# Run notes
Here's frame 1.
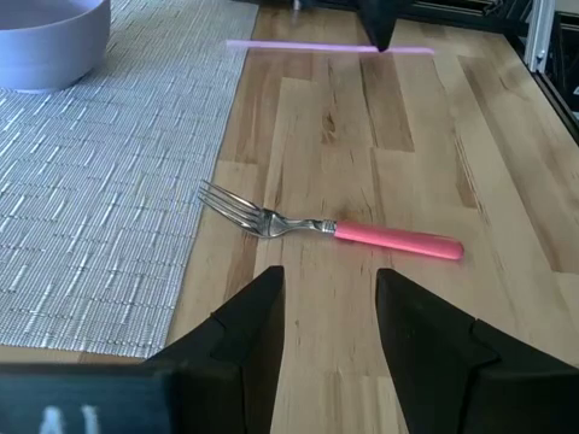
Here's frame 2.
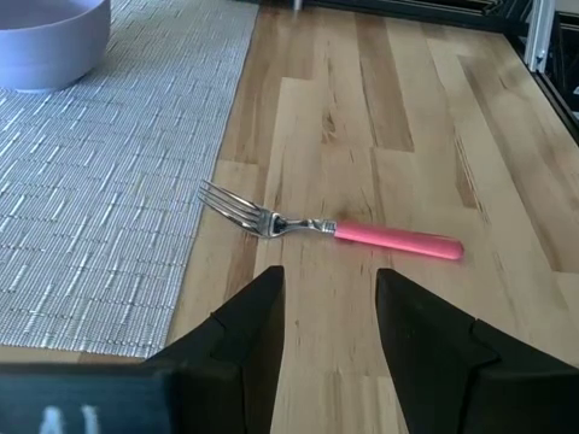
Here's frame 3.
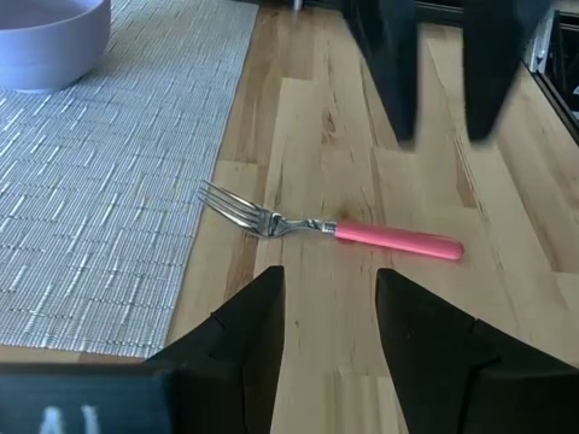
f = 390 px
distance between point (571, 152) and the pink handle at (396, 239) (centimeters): 25.3
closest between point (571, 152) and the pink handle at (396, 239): pink handle at (396, 239)
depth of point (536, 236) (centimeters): 30.7
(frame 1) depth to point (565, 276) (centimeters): 28.2
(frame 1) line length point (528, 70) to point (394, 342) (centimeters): 55.3
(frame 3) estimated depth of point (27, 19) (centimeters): 38.1
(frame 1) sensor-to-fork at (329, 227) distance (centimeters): 28.5
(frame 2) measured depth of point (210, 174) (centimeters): 31.8
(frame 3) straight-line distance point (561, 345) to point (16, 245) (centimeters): 36.1
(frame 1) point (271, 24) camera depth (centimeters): 50.9
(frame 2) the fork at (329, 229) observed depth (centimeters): 28.5
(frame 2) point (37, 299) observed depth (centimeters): 23.5
